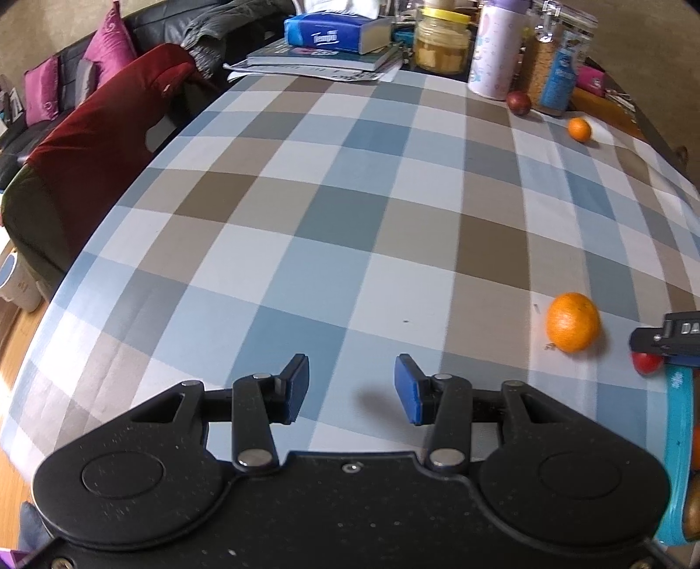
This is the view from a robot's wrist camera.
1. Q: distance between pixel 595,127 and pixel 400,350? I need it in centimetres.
The distance is about 49cm.
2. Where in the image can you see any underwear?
This photo doesn't show any underwear.
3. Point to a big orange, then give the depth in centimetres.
572,323, 18cm
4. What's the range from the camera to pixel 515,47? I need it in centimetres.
I'd estimate 33cm.
